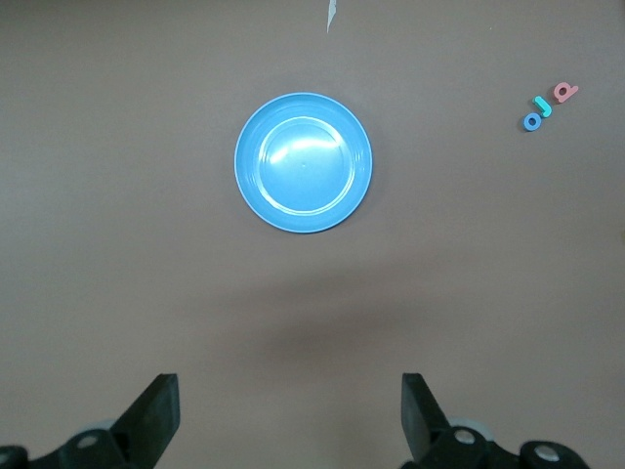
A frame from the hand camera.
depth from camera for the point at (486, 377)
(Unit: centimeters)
59.8 centimeters
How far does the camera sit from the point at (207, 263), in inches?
22.8 inches
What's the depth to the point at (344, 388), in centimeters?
60.0 centimeters
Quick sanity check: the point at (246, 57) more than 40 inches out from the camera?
no
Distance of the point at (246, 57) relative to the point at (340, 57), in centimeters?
13.5 centimeters
